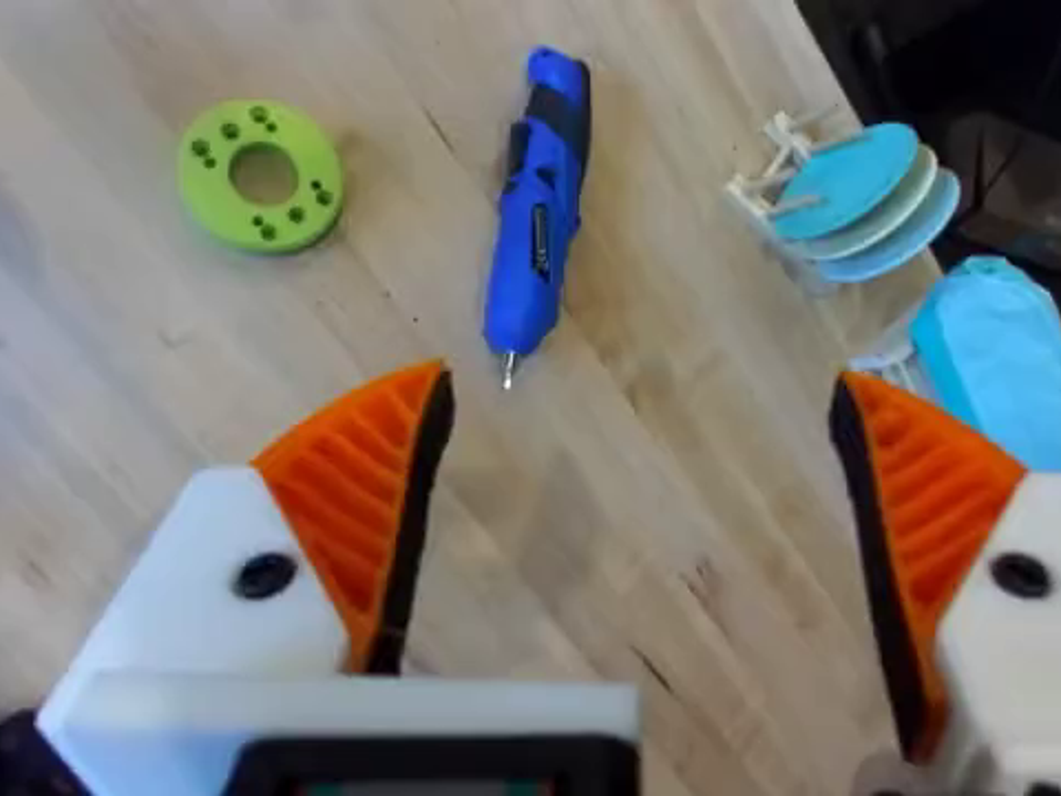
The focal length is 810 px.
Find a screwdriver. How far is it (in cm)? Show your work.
Position in the image: (540, 202)
Edge pixels: (499, 213), (577, 224)
Size in the image = sqrt((577 - 499)^2 + (224 - 213)^2) = 79 px
Physical size ≈ 5.1 cm
Depth = focal length * physical size / size in the image = 810 * 5.1 / 79 = 52.3 cm
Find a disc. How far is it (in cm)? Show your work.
Position in the image: (259, 173)
Edge pixels: (259, 100), (259, 250)
Size in the image = 250 - 100 = 150 px
Physical size ≈ 8.8 cm
Depth = focal length * physical size / size in the image = 810 * 8.8 / 150 = 47.5 cm
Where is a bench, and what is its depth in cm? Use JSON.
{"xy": [89, 290], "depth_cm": 44.6}
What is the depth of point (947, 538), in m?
0.16
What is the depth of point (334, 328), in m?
0.50
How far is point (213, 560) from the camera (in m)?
0.15
